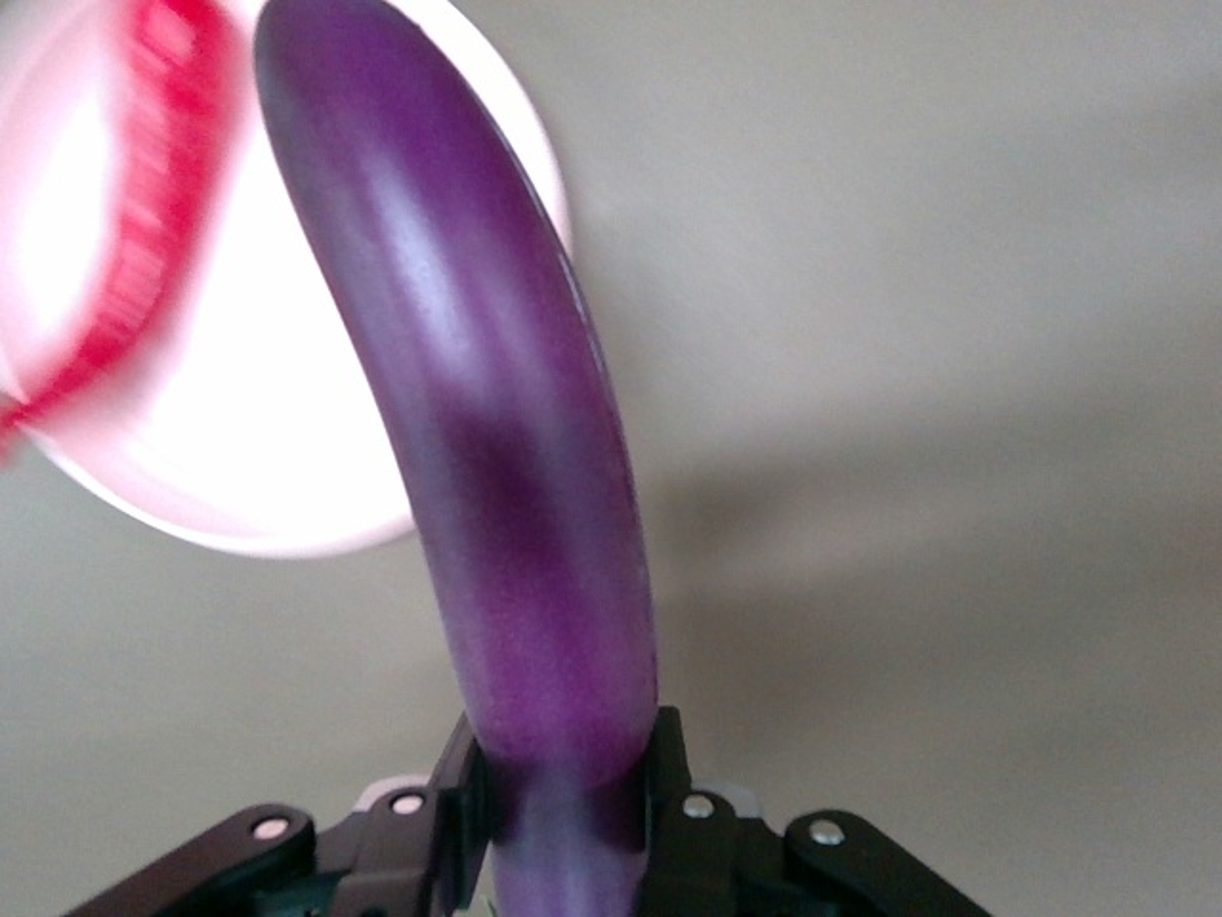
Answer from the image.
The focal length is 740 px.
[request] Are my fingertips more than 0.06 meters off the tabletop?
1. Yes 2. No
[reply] 1
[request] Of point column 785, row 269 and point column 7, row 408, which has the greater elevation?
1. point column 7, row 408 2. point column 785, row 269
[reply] 1
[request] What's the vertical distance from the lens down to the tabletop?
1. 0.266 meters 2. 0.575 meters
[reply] 1
